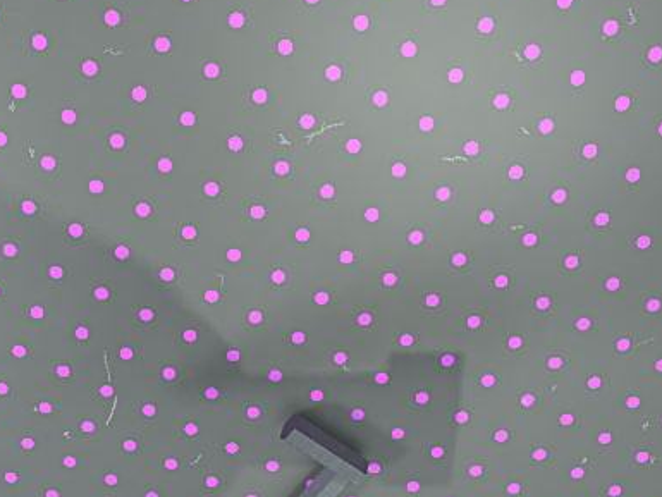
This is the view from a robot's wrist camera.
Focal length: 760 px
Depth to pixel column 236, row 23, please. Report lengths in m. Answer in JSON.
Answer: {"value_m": 0.15}
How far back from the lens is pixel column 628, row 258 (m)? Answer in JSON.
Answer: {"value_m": 0.17}
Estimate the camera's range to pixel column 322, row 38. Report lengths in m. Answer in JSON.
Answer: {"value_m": 0.15}
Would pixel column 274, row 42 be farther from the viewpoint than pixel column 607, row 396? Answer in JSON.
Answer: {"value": false}
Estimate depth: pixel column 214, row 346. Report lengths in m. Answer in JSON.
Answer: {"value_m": 0.17}
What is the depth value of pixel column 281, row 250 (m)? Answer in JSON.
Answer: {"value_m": 0.16}
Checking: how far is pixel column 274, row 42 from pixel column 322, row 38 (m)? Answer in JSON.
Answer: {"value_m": 0.01}
